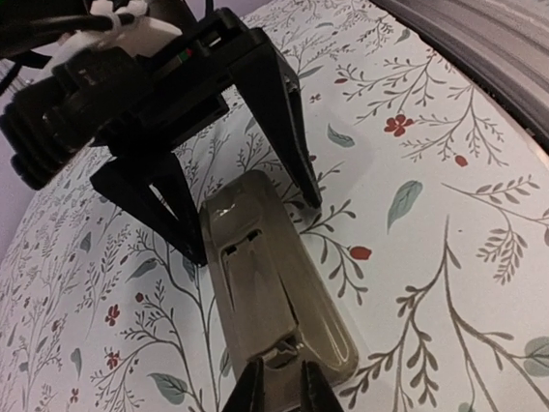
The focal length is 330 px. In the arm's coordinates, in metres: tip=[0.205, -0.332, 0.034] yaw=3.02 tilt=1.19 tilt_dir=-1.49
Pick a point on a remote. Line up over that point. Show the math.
Remote: pixel (265, 289)
Spot straight below the gripper: (322, 387)
Gap right in the image ≈ -0.013 m
Gap up in the image ≈ 0.037 m
Image right, in the arm's axes = (cos(yaw), sin(yaw)) = (cos(3.02), sin(3.02)) = (-0.993, 0.121)
Image up, in the arm's axes = (-sin(yaw), cos(yaw)) = (-0.121, -0.993)
Move = gap right * image right + gap up * image up = -0.013 * (-0.993, 0.121) + 0.037 * (-0.121, -0.993) = (0.008, -0.038) m
New position = tip + move = (0.205, -0.332) + (0.008, -0.038) = (0.213, -0.370) m
Distance to move = sqrt(0.008^2 + (-0.038)^2) = 0.039 m
Lined up before the move (within 0.02 m)? 0.039 >= 0.02, so no
